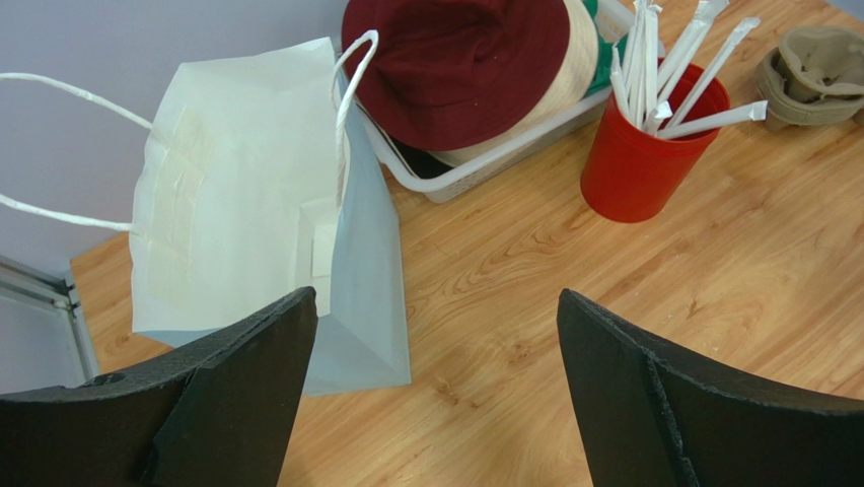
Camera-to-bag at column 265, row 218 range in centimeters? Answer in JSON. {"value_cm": 43.3}
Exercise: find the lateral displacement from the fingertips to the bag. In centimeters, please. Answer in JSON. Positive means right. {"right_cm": -17.3}
